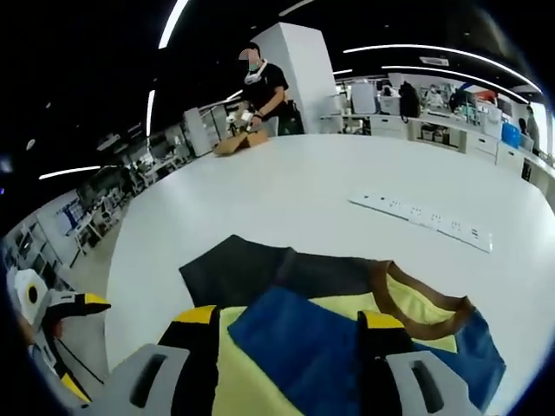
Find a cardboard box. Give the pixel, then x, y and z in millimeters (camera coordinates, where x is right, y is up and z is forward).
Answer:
(238, 142), at (-295, 525, 1052)

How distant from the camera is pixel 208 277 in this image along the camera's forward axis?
254 mm

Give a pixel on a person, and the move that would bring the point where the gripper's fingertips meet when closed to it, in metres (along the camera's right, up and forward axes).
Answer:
(260,87), offset (-0.199, 1.093, 0.954)

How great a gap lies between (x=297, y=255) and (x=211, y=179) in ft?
2.035

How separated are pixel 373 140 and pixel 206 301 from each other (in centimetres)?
83.8

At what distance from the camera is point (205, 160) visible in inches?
48.23

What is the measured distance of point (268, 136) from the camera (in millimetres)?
1289

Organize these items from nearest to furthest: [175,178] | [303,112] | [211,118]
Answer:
[175,178] → [303,112] → [211,118]

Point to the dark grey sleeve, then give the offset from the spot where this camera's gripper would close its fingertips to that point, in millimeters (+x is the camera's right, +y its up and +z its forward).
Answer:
[234, 273], offset (-86, -15, 128)

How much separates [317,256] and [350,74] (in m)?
6.353

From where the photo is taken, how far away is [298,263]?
24.9 centimetres

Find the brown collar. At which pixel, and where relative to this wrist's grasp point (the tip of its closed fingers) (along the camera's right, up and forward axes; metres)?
(425, 299), offset (0.144, -0.027, 0.021)

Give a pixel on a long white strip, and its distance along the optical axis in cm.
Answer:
(425, 221), 24.9 cm

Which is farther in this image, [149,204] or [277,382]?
[149,204]

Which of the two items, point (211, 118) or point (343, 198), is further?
point (211, 118)

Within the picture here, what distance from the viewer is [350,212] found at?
0.319 meters

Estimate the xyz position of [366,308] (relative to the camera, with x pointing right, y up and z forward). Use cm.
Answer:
(8.7, -8.9, 17.0)

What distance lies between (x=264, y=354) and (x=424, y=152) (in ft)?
2.452

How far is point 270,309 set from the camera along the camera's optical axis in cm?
19.4

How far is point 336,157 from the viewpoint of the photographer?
0.587m

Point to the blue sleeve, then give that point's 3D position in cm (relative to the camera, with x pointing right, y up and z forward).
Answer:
(304, 338), at (1.9, -11.4, 15.9)

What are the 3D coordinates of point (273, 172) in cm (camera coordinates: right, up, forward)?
(-3.9, 17.2, 58.4)

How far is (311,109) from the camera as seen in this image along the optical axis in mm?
2209
